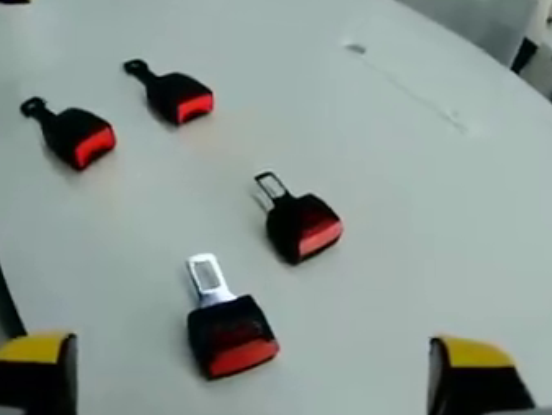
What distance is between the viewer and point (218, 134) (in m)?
0.35

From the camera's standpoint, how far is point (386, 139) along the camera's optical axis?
40.5cm

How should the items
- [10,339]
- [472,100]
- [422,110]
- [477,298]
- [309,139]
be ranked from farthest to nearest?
[472,100] > [422,110] > [309,139] > [477,298] > [10,339]

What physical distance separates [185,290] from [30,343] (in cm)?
14.8

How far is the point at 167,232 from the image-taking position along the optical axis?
262 millimetres

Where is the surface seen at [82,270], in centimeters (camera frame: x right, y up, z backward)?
(-14.1, -4.9, -22.4)

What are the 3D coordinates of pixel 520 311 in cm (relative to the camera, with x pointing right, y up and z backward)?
(26.1, -11.2, -28.6)

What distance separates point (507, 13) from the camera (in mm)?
789

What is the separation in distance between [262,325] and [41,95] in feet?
1.21

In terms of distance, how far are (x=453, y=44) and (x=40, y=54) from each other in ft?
3.16

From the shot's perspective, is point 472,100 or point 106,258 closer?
point 106,258

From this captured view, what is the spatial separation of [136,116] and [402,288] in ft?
1.02

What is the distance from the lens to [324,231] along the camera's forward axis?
0.27m

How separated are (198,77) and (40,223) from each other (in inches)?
10.52

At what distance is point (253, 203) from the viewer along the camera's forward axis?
29.9cm

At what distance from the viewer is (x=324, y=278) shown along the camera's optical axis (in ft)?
0.88

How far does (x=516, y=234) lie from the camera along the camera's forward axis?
0.36 m

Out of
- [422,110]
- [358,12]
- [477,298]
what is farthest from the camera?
[358,12]

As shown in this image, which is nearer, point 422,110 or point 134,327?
point 134,327

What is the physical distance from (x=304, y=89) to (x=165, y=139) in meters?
0.21

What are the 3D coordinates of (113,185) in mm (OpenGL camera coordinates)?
(-142, 18, -278)

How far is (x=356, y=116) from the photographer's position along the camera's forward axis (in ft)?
1.38
